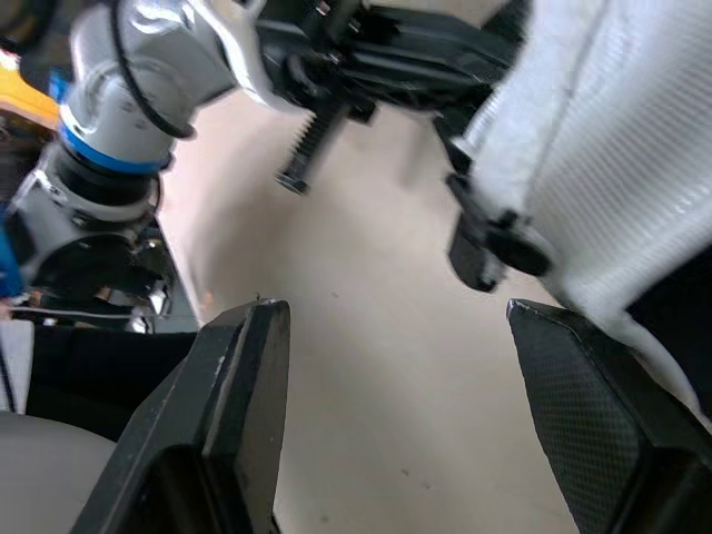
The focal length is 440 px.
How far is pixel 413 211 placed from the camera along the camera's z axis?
19.2 centimetres

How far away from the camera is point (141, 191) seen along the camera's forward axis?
26.7cm

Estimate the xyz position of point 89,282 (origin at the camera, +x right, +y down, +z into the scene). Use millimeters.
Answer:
(-178, 10, 287)

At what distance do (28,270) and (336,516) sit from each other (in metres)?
0.23

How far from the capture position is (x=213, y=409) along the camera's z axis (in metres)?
0.06

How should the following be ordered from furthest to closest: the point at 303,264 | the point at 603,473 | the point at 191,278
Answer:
the point at 191,278
the point at 303,264
the point at 603,473

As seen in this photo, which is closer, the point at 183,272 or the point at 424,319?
the point at 424,319

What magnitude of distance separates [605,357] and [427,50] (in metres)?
0.11

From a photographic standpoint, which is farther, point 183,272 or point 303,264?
point 183,272

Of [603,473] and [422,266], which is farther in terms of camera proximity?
[422,266]

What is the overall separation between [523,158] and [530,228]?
0.01 metres

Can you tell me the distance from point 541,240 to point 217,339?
2.37 inches

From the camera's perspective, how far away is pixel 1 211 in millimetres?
260

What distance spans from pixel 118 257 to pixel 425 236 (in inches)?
8.52

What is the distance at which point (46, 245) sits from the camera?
0.26m

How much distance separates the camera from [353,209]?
0.22 metres

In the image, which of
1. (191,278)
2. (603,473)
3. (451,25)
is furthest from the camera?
(191,278)

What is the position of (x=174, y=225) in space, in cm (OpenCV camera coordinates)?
(-17.2, -4.0, 40.7)

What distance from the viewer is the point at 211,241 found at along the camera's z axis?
0.34m

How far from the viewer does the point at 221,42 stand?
178 mm

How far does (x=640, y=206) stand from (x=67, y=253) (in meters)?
0.30

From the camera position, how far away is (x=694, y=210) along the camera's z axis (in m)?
0.06

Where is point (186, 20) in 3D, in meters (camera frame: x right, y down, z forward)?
(-0.072, -0.104, 0.182)
